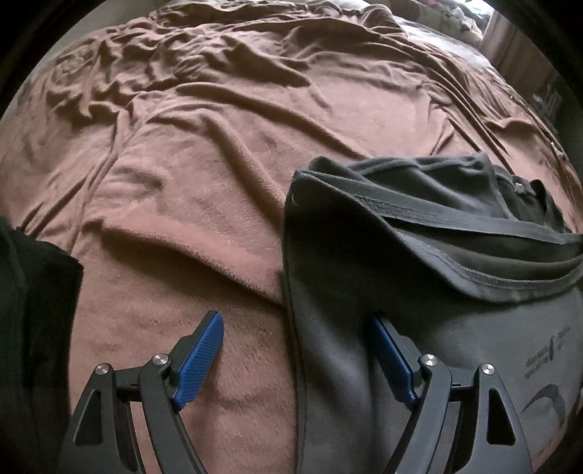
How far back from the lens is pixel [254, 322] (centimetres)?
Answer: I'd estimate 11.9 centimetres.
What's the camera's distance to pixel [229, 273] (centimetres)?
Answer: About 12.1 centimetres from the camera.
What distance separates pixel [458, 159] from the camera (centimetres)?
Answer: It's 16.5 centimetres away.
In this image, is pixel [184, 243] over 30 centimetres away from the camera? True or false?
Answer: False.
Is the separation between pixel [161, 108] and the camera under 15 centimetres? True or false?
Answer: False.
